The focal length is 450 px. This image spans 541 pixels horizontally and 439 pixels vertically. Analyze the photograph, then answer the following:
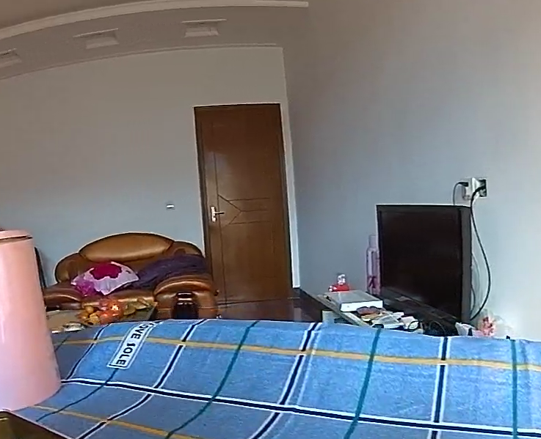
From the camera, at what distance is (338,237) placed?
11.382 feet

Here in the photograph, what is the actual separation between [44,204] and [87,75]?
55.84 inches

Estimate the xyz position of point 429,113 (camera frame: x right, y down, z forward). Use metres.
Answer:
(0.754, -0.542, 2.055)

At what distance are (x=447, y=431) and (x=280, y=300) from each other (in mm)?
4365

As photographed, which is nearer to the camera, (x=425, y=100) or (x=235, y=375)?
(x=235, y=375)

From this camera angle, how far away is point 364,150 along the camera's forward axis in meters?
2.887

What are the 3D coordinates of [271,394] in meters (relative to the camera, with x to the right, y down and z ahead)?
(0.002, 0.180, 0.440)

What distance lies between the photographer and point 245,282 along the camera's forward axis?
4.632 m

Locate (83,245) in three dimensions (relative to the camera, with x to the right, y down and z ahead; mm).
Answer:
(-1842, 192, 4222)

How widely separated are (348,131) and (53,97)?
2995mm

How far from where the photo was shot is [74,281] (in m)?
3.509

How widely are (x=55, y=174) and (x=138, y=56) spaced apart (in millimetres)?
1488

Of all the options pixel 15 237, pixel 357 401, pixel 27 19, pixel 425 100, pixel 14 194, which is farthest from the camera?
pixel 14 194

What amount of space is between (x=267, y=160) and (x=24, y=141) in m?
2.509

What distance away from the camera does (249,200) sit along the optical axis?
15.285 ft

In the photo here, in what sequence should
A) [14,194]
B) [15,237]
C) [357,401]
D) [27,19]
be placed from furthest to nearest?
[14,194] > [27,19] > [15,237] > [357,401]

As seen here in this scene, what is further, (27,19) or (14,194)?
(14,194)

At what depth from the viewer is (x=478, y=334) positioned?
1.487m

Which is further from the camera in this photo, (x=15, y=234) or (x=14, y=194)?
(x=14, y=194)

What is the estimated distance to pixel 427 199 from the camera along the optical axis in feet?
6.986

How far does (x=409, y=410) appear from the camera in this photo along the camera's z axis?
0.387 meters

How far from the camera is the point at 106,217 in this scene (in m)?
4.283

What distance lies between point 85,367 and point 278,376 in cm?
27.2
